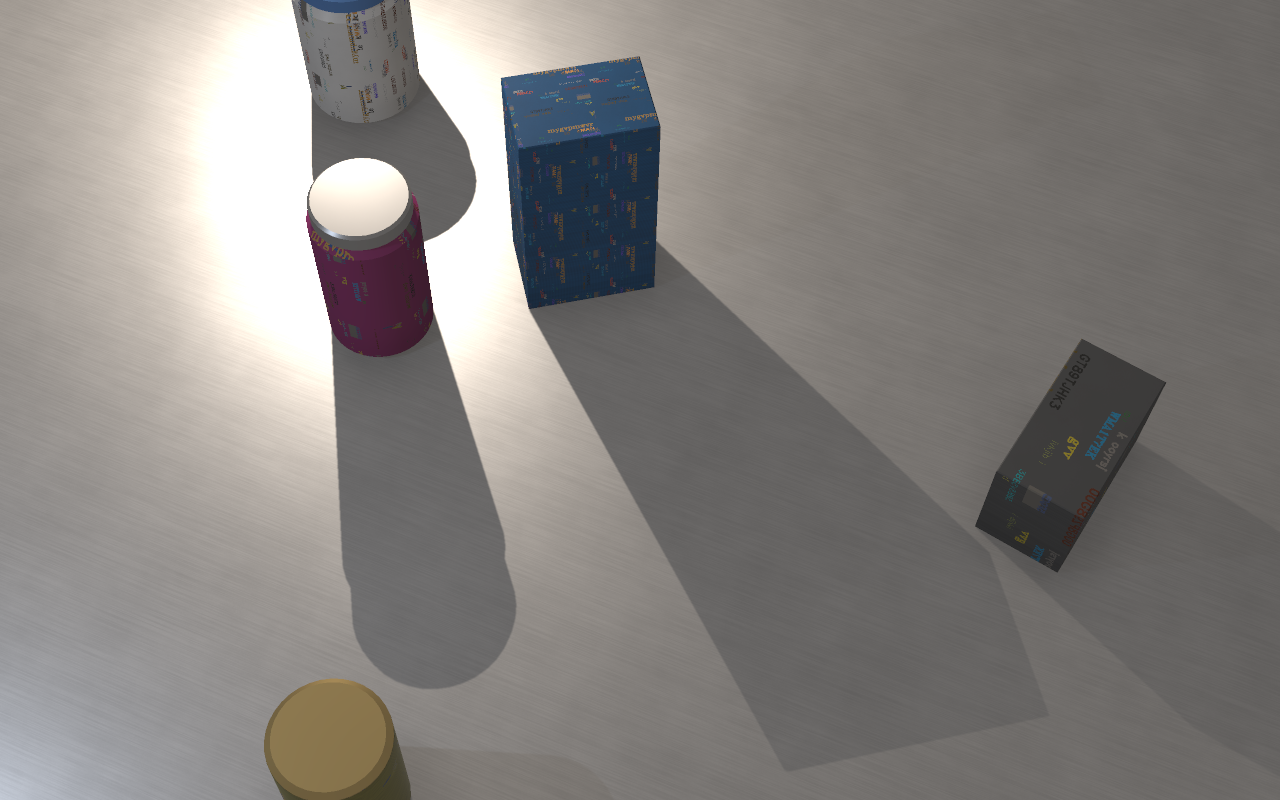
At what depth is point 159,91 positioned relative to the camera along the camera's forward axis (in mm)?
1387

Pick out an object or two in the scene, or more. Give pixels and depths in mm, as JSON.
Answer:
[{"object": "jar", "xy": [370, 256], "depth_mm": 1151}]

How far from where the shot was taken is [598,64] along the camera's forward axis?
3.825 feet

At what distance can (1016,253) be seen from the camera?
4.318 feet

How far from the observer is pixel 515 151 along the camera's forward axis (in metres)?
1.149

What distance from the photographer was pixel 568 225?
1206 millimetres

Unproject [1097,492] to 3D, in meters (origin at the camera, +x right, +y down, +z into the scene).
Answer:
(0.295, 0.060, 1.119)

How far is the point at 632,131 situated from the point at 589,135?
28 millimetres

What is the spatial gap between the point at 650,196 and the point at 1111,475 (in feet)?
1.187

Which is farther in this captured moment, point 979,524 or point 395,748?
point 979,524

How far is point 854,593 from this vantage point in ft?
3.822

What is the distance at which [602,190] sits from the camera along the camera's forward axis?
1182 mm

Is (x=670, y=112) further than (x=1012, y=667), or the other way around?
(x=670, y=112)

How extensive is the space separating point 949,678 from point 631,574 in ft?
0.723

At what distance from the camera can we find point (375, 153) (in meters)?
1.357

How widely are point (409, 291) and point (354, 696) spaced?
12.48 inches

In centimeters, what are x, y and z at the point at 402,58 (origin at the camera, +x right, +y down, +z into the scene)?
(-18.2, -26.2, 133.2)

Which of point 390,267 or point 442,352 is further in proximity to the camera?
point 442,352
